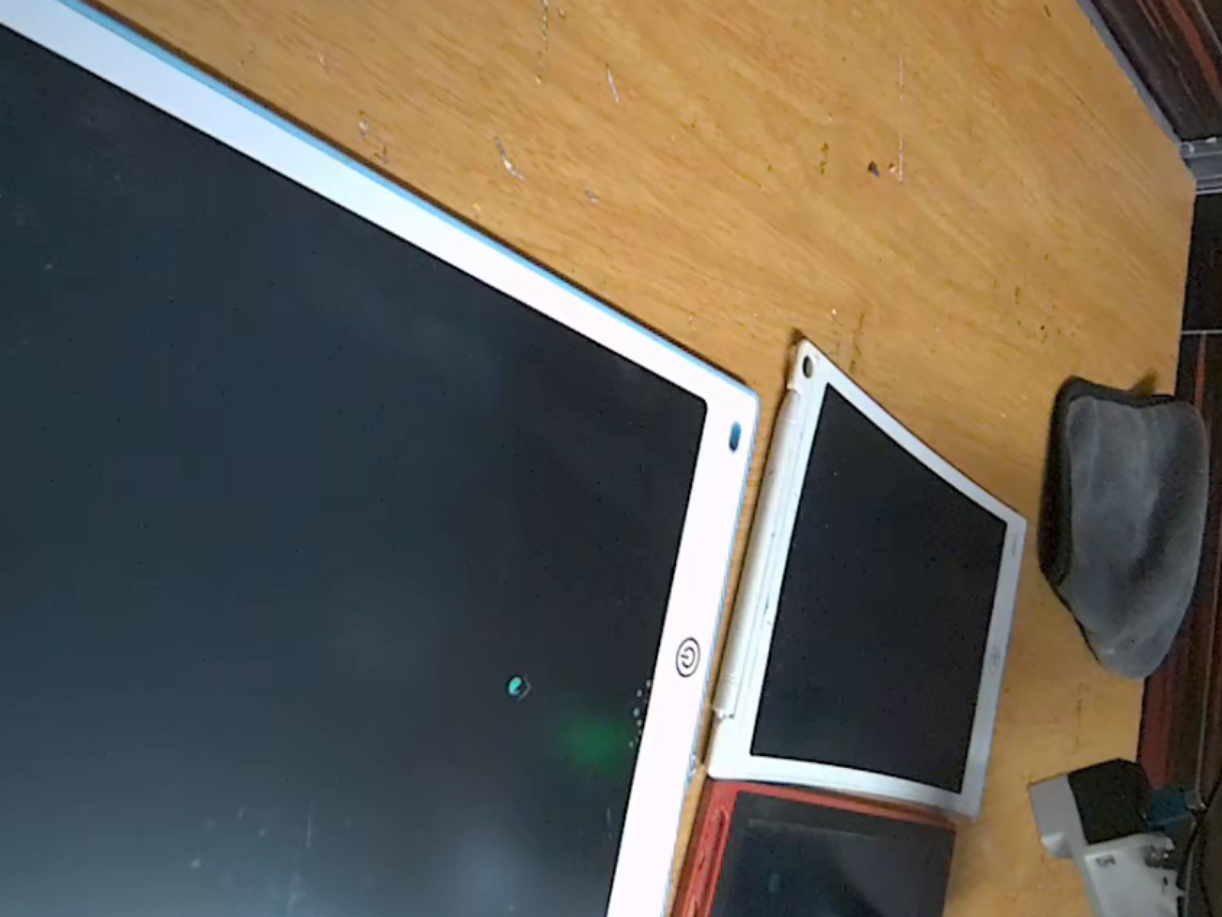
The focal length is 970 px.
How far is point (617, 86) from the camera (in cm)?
31.3
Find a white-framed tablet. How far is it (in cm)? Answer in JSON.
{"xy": [881, 571], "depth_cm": 44.7}
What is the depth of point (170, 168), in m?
0.210
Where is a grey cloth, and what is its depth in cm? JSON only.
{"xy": [1122, 474], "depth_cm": 63.9}
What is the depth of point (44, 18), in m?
0.190
